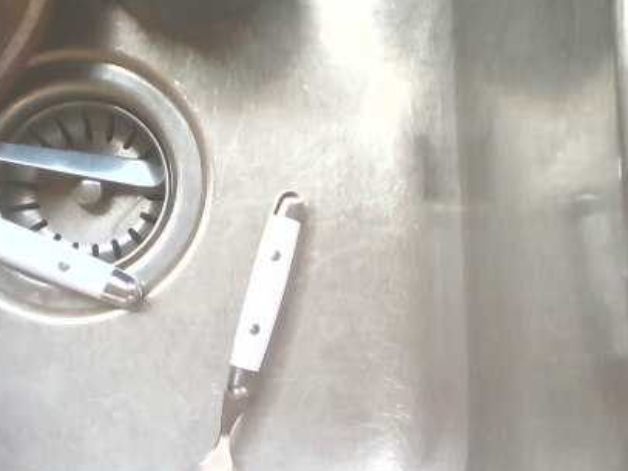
What's the distance to the spot at pixel x=77, y=440 from the camera position? -> around 437 mm
What's the distance to the spot at pixel x=111, y=403 from the camera position? -> around 438 mm
Quick one: depth of the spot at pixel x=442, y=260? -> around 438 mm
